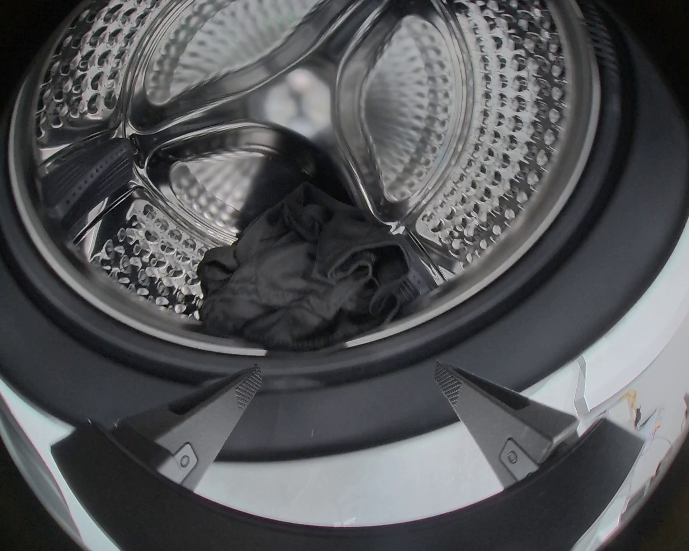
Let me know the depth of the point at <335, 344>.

Along the camera's viewing axis, the point at <335, 344> is 0.137 m out.

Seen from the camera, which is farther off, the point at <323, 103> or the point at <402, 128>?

In this photo, of the point at <323, 103> and the point at <402, 128>, the more distant one is the point at <402, 128>.

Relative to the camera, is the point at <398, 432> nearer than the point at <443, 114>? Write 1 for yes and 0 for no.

1

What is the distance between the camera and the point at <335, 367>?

The image puts the point at <335, 367> at a depth of 0.122 m.

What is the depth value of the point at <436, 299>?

From the viewpoint of this photo, the point at <436, 299> is 0.138 m away.

